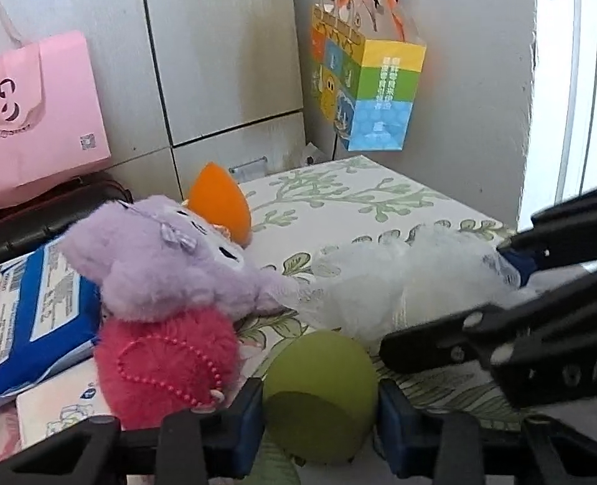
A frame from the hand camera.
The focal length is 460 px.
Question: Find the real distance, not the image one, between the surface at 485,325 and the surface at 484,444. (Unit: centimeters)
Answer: My estimate is 5.1 centimeters.

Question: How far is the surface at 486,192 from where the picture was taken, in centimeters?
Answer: The surface at 486,192 sits about 67.9 centimeters away.

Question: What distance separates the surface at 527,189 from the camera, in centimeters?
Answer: It's about 61.6 centimeters away.

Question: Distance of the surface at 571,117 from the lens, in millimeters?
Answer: Maybe 585 millimeters.

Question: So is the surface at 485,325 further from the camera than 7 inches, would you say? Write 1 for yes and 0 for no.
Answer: 0

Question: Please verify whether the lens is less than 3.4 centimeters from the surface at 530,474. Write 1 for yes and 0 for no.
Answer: 0

